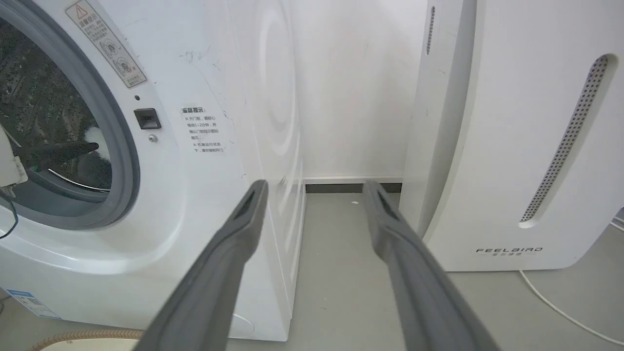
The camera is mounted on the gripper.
Where in the image can you see the white FEELBIRD appliance? Answer 'NOT_FOUND' if you can't see it.
x=511, y=146
Where along the depth axis is the surface at x=135, y=72, counting from the camera?
The camera is 22.7 centimetres from the surface at x=135, y=72.
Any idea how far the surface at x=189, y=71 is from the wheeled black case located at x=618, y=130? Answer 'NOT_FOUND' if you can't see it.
NOT_FOUND
Say the depth of the surface at x=521, y=261.
I'd estimate 55.1 centimetres.
